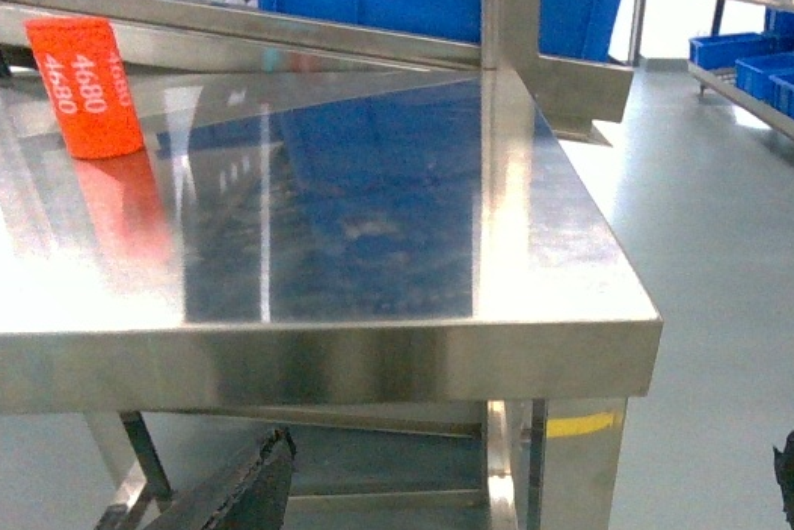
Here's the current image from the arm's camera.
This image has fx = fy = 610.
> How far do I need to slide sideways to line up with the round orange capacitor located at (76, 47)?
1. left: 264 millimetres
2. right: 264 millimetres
1
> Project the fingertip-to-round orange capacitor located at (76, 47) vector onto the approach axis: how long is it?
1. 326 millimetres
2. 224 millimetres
1
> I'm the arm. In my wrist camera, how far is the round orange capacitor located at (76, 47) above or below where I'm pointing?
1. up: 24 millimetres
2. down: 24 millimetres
1
